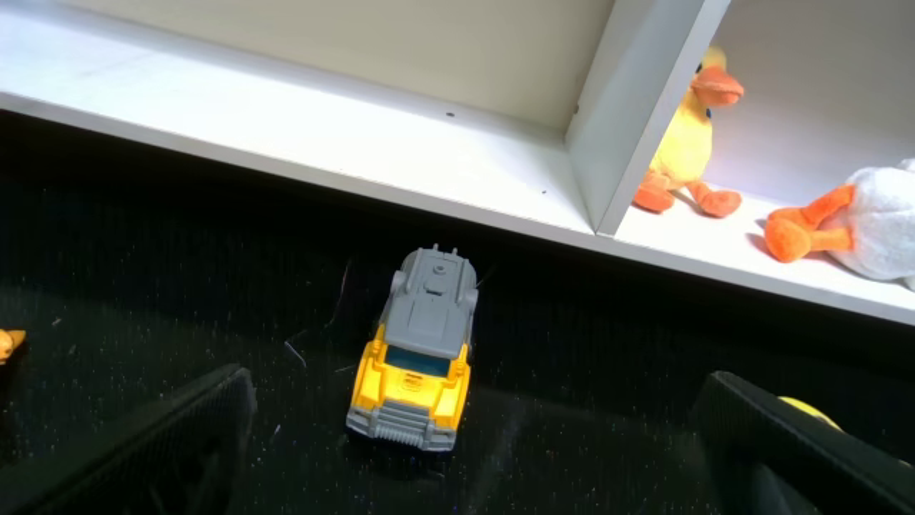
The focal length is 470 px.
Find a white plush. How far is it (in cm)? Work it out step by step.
Location: (878, 215)
Opposite edges: (869, 168), (869, 276)
Apparent size = 276 - 168 = 108 px
Physical size: about 7.5 cm
Depth = focal length * physical size / apparent size = 470 * 7.5 / 108 = 32.6 cm
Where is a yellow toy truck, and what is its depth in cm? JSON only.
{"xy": [415, 371], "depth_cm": 22.6}
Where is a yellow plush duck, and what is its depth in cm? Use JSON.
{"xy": [716, 90], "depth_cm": 32.7}
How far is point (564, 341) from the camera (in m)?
0.346
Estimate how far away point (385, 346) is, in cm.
22.7
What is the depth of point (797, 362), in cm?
38.7
